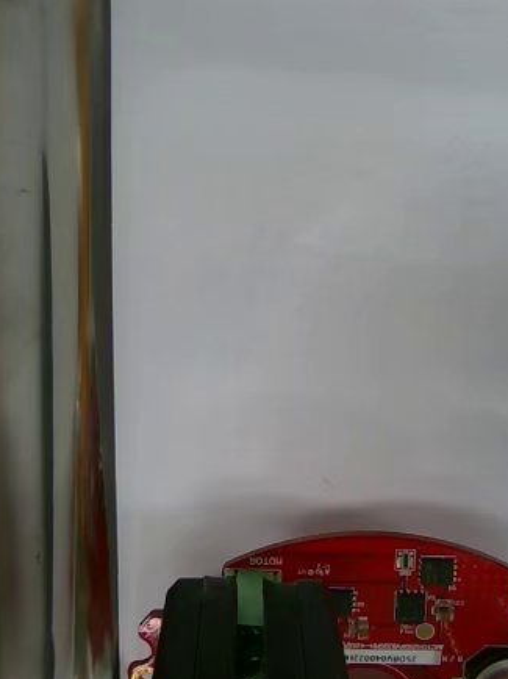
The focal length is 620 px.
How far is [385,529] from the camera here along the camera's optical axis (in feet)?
0.439

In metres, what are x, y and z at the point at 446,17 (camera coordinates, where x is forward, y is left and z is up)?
(0.110, -0.036, 0.059)

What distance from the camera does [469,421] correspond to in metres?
0.128

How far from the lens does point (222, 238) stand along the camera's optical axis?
12.0 centimetres

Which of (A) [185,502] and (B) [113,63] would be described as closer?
(B) [113,63]

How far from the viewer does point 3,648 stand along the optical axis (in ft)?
0.410

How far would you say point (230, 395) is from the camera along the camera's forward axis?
5.03 inches

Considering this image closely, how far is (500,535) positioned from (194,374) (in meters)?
0.074

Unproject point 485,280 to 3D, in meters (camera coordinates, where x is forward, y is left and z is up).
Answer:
(0.121, -0.046, 0.012)

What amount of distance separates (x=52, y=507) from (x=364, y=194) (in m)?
0.089

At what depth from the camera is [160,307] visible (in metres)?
0.124

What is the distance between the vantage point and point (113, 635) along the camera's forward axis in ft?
0.461

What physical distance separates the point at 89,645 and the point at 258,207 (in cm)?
10.4

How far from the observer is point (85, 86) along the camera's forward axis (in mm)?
113

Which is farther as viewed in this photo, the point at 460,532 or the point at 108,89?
the point at 460,532

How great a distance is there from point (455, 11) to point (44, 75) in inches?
3.00

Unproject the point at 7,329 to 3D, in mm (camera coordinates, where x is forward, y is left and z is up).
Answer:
(111, 45, 2)

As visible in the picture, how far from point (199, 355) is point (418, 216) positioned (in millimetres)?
51

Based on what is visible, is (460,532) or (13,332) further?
(460,532)

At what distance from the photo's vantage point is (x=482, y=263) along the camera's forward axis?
0.120m
